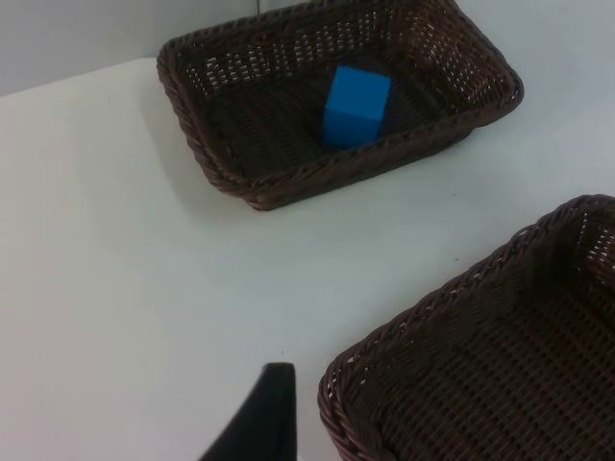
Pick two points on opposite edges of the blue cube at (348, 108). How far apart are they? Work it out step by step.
Real span ≈ 4.8 cm
Endpoints: (326, 102), (381, 117)
Span in pixels = √((381 - 326)² + (117 - 102)²) = 57 px
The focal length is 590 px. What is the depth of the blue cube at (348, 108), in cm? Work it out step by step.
Distance = focal length · real span / span in pixels = 590 · 4.8 / 57 = 49.7 cm
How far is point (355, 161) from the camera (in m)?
0.47
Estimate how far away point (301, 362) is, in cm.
45.1
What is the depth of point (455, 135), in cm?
53.9
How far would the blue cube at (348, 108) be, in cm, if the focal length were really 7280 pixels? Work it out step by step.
Distance = focal length · real span / span in pixels = 7280 · 4.8 / 57 = 613.1 cm
